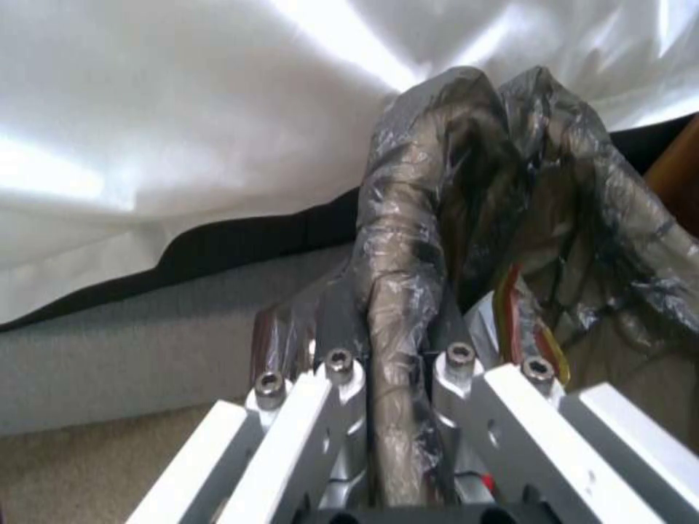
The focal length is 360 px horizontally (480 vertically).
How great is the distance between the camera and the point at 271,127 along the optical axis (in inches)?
7.61

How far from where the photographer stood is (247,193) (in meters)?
0.213

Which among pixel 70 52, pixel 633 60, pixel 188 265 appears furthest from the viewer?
pixel 188 265

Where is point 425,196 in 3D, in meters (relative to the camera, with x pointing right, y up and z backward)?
(0.030, 0.020, -0.139)

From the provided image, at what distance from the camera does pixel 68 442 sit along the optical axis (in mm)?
422

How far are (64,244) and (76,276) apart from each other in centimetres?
4.0

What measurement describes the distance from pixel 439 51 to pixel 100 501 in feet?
1.597

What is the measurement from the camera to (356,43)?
0.185 meters

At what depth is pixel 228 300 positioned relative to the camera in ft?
1.230

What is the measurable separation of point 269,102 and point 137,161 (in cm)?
6.9

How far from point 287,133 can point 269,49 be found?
37 millimetres

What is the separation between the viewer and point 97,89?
15.1cm

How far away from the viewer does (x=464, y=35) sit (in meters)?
0.206

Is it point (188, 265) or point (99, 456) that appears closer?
point (188, 265)

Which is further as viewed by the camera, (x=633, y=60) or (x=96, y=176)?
(x=633, y=60)

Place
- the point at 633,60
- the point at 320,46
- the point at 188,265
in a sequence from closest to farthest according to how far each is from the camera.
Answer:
the point at 320,46 < the point at 633,60 < the point at 188,265

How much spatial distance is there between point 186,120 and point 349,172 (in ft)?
0.339

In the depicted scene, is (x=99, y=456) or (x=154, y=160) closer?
(x=154, y=160)

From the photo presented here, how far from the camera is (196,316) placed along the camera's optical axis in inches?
14.81

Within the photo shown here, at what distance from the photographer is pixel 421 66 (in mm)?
208

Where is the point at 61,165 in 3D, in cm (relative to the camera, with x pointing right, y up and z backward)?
(-13.2, 3.4, -16.3)

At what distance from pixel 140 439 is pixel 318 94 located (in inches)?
16.36

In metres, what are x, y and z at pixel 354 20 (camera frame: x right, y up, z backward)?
(0.003, 0.092, -0.179)
